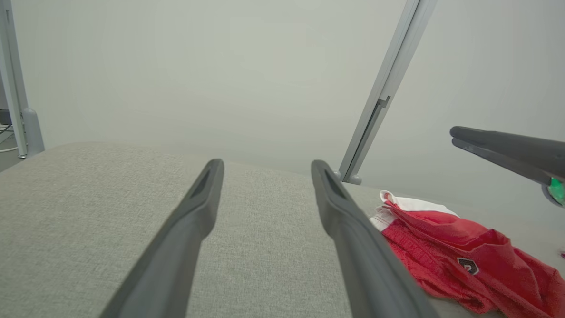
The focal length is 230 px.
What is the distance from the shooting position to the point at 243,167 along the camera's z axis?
1.362 ft

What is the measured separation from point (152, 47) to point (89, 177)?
0.442 meters

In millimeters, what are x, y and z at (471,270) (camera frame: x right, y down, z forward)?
(196, 116, 246)

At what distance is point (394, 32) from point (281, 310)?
0.652 metres

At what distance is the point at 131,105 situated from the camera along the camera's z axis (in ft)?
2.193

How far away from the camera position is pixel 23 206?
0.239 metres

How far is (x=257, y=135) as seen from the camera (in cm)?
71.2

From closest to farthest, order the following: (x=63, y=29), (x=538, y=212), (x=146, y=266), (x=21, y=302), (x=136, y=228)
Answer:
1. (x=146, y=266)
2. (x=21, y=302)
3. (x=136, y=228)
4. (x=63, y=29)
5. (x=538, y=212)

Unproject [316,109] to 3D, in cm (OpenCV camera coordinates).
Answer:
(10.0, -14.4, 67.4)

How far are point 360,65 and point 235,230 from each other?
1.789 ft

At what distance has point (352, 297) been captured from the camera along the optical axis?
67mm

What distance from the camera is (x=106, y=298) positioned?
0.598ft

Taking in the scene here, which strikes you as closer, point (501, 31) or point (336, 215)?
point (336, 215)

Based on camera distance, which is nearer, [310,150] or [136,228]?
[136,228]

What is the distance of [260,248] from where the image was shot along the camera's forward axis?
0.260m

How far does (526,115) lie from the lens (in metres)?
0.681

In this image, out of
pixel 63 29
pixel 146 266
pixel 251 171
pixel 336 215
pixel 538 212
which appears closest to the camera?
pixel 146 266

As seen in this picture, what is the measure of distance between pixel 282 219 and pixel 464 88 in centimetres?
66.8

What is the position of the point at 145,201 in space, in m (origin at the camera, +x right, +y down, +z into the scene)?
(-0.170, 0.053, 0.286)

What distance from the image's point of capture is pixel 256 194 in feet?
1.142

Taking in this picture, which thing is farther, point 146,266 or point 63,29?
point 63,29

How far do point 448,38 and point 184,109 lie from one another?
738mm

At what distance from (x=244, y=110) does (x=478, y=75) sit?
2.148ft
